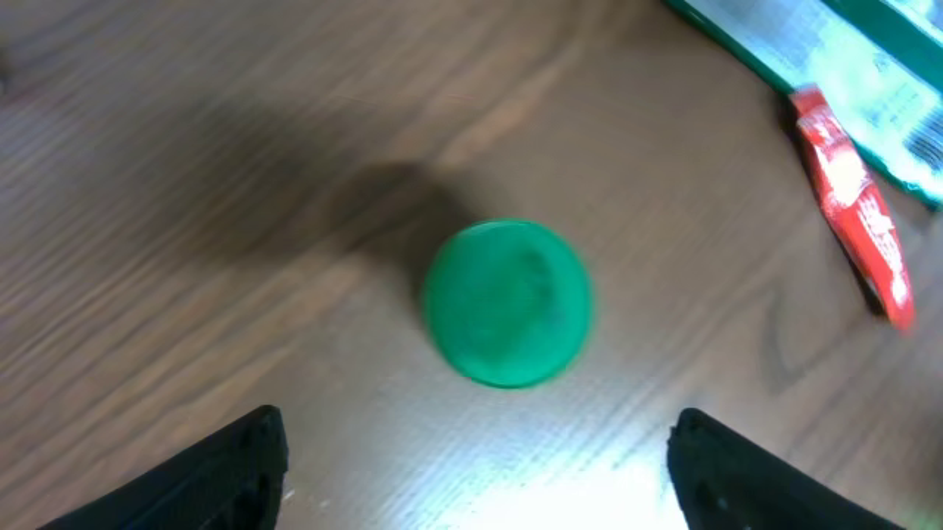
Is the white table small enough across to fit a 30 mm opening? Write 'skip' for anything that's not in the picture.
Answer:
skip
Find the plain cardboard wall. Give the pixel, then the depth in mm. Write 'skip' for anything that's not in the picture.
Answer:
skip
